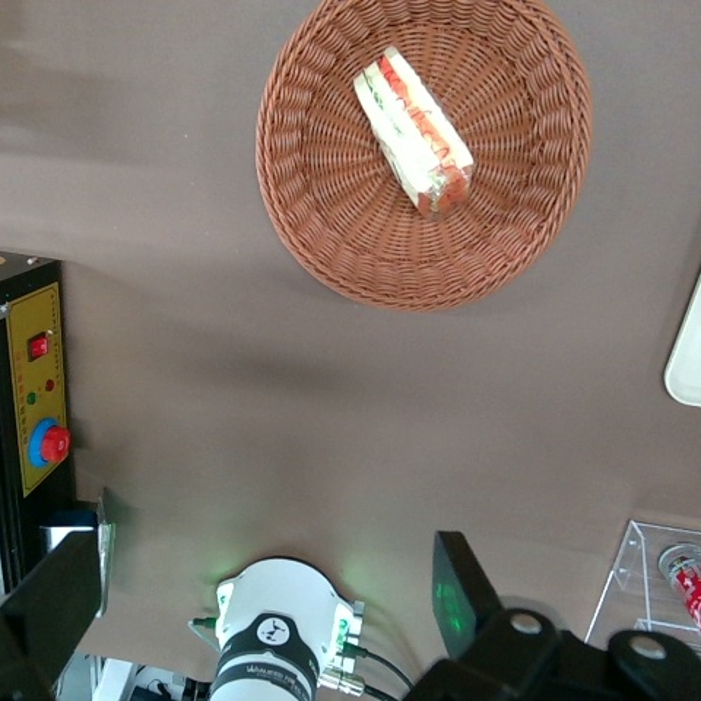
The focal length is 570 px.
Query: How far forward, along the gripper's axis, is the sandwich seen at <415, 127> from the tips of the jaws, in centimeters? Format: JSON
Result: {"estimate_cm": 33.3}
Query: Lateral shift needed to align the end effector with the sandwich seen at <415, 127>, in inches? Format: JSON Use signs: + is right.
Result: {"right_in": 3.8}
